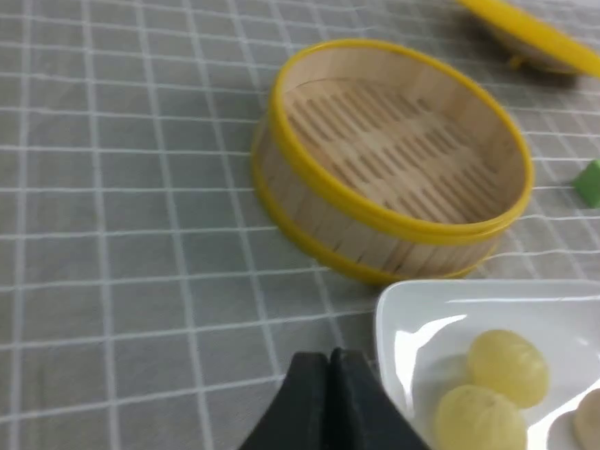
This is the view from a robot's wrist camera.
<question>At what distance from the camera does the point at (x=414, y=231) appear?</question>
<answer>Approx. 0.415 m.</answer>
<question>Compute the depth difference, the point at (x=553, y=135) minus the point at (x=213, y=334).</question>
<answer>Approx. 0.275 m.</answer>
<question>need distance the point at (x=317, y=32) to the point at (x=414, y=231)</question>
<answer>Approx. 0.342 m.</answer>
